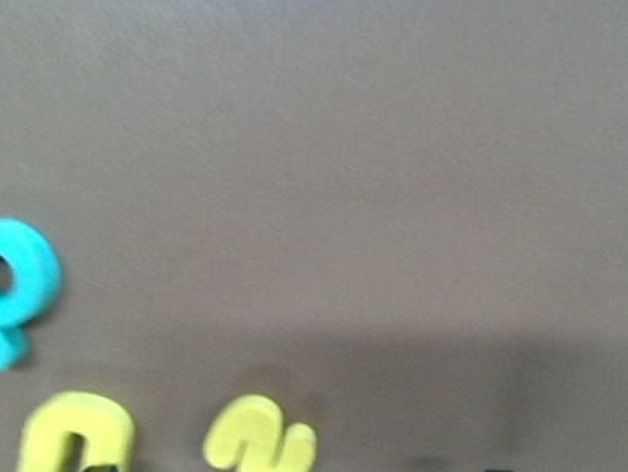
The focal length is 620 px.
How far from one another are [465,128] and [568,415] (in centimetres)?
7.6

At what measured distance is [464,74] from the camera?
14.4 centimetres

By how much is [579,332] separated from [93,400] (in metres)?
0.120

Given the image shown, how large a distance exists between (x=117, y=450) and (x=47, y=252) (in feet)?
0.162

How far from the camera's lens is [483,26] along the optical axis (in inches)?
5.64

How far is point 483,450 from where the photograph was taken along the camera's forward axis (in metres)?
0.152

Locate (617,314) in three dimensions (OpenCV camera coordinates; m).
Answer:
(0.076, 0.019, 0.149)

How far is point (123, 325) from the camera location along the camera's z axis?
15.1 centimetres

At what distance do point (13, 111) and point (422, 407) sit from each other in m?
0.120

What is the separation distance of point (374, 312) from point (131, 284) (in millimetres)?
59

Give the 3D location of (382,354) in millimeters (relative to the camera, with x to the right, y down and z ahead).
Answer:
(17, 29, 151)

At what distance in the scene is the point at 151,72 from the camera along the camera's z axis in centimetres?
14.6

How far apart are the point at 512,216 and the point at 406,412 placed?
2.15 inches

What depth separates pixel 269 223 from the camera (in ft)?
0.486

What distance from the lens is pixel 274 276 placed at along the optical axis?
149 millimetres

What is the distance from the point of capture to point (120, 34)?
0.145 m

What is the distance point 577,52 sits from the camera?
143 millimetres

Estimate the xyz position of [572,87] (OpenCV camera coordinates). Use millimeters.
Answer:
(61, -35, 144)
